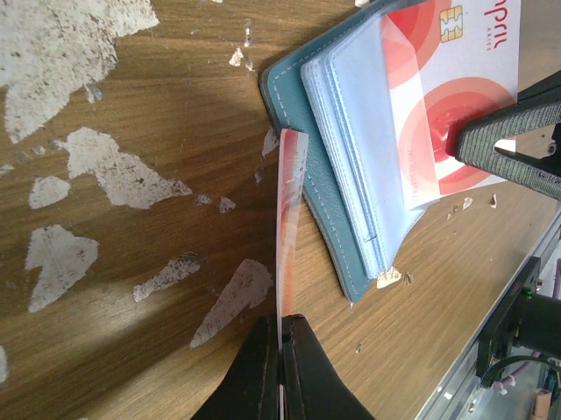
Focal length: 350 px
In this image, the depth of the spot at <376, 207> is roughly 5.5 inches.
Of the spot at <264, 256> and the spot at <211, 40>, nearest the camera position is the spot at <211, 40>.
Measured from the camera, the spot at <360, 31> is 4.6 inches away.
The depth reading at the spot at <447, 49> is 5.3 inches.
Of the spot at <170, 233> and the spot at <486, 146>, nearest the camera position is the spot at <170, 233>.
